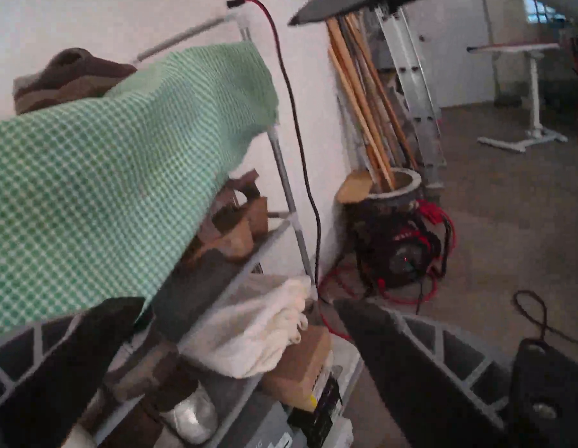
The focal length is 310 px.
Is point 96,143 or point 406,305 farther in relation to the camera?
point 406,305

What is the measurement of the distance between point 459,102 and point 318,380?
3.943 m

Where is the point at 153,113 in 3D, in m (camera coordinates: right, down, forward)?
(-0.110, -0.093, 0.242)

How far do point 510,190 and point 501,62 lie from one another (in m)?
2.252

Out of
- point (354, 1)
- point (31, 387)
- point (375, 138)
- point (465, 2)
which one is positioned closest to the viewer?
point (31, 387)

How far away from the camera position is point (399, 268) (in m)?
1.298

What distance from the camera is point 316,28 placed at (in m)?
1.410

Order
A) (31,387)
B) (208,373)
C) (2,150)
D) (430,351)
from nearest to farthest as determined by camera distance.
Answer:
(31,387) < (430,351) < (2,150) < (208,373)

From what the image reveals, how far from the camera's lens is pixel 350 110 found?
161.9 cm

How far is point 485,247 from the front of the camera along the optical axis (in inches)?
56.43

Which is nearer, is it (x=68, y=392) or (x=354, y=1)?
(x=68, y=392)

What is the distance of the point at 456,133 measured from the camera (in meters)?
2.845

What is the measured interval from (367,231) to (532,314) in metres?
0.655

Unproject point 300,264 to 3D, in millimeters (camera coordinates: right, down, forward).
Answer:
(54, 165, 1281)

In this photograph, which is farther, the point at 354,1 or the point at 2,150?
the point at 354,1

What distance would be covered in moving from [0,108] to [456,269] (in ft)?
5.152

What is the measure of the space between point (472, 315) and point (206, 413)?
1.067 m

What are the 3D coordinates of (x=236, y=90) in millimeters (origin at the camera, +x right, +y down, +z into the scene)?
(-61, -163, 369)

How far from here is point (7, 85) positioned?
38.4 centimetres

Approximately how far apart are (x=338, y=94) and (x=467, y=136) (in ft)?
5.553

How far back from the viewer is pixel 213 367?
0.499m

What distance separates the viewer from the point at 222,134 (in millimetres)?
329

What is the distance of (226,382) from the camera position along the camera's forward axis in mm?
489
